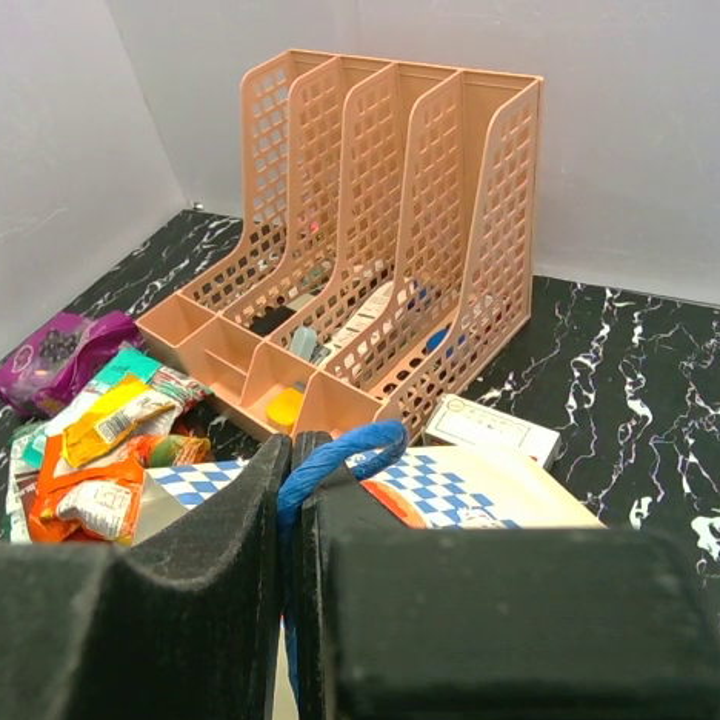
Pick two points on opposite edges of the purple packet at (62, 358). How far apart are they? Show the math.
Actual size ≈ 16.7 cm
Edges: (8, 404), (118, 312)
Size in pixels = √((118 − 8)² + (404 − 312)²) = 143 px
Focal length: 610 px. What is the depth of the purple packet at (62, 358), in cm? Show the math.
Depth = focal length × actual size / size in pixels = 610 × 16.7 / 143 = 71.2 cm
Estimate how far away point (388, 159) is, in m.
0.654
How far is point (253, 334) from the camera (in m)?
0.637
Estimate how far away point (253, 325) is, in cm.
69.1
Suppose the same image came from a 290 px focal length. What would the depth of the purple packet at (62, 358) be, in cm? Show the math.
Depth = focal length × actual size / size in pixels = 290 × 16.7 / 143 = 33.9 cm
